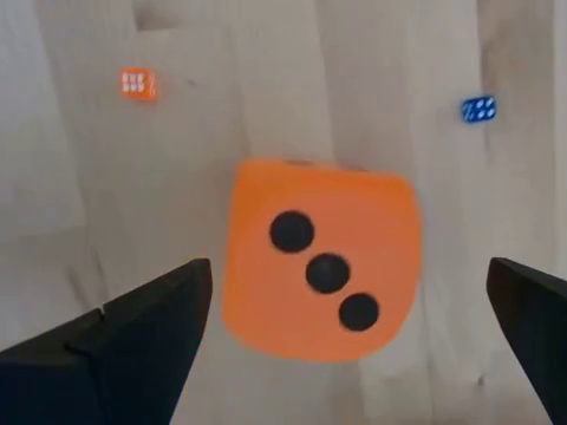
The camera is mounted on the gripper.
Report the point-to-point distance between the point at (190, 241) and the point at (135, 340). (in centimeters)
15.2 cm
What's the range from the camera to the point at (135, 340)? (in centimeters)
7.3 cm
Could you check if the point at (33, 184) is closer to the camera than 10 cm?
no
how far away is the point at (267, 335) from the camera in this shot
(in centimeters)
14.4 cm
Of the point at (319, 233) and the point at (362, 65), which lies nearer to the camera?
the point at (319, 233)
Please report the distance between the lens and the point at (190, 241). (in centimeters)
22.3 cm
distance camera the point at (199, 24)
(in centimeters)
20.4 cm
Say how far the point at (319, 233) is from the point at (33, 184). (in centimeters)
16.7 cm
